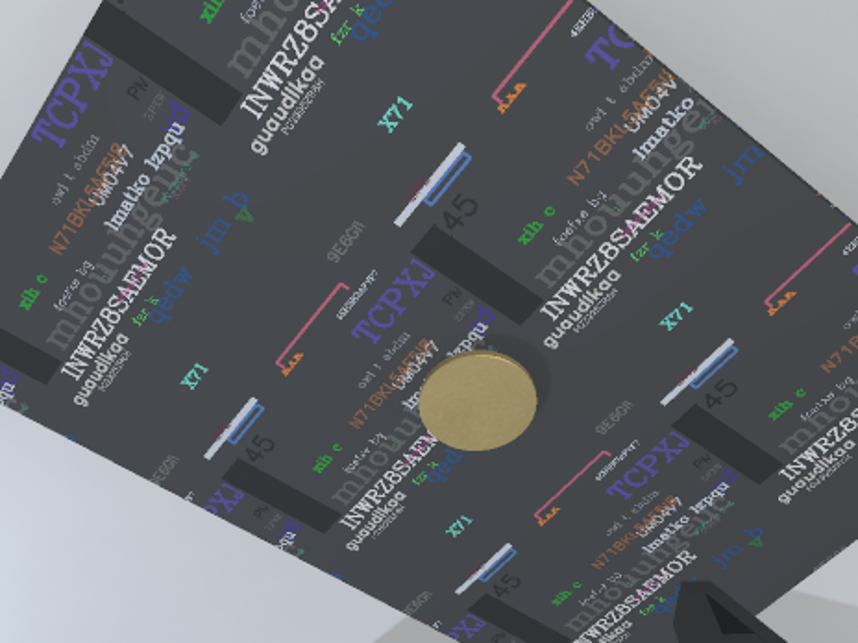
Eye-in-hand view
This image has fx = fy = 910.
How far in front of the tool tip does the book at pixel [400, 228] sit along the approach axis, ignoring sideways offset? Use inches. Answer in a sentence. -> The along-axis distance from the fingertips to the book at pixel [400, 228] works out to 2 in.
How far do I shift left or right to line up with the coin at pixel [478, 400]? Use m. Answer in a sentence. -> The left/right displacement of the coin at pixel [478, 400] relative to the tool tip is 0.03 m to the right.
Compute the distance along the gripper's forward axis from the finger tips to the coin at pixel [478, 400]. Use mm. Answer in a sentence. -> The gripper's remaining advance to be level with the coin at pixel [478, 400] is 48 mm.
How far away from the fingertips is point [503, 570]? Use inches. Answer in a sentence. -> Measured at the fingertips, my distance to point [503, 570] is 3 in.
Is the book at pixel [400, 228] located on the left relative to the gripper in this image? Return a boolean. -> False
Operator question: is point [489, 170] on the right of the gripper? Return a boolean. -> True
